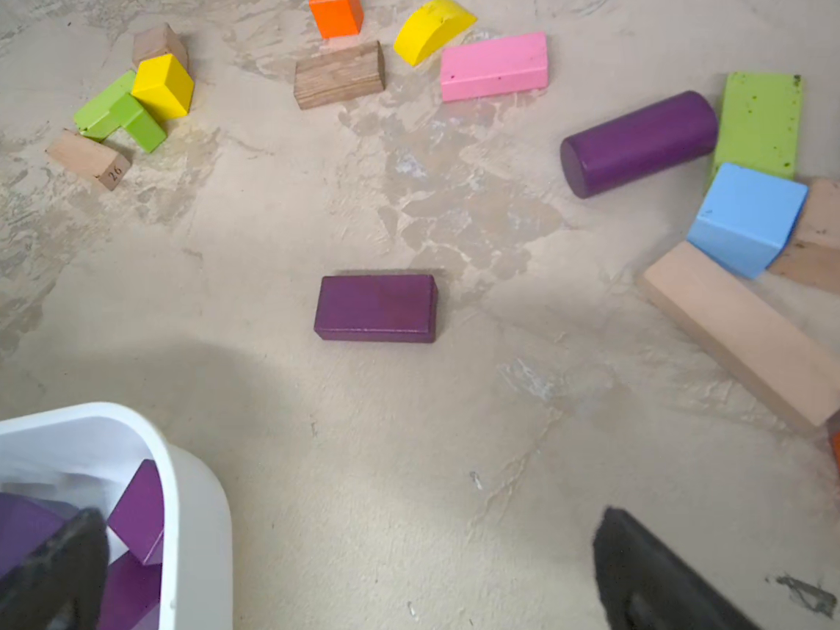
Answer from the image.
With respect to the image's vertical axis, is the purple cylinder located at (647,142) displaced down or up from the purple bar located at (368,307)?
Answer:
Up
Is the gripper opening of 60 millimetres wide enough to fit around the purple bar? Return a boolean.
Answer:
True
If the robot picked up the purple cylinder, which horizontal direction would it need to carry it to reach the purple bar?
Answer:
Left
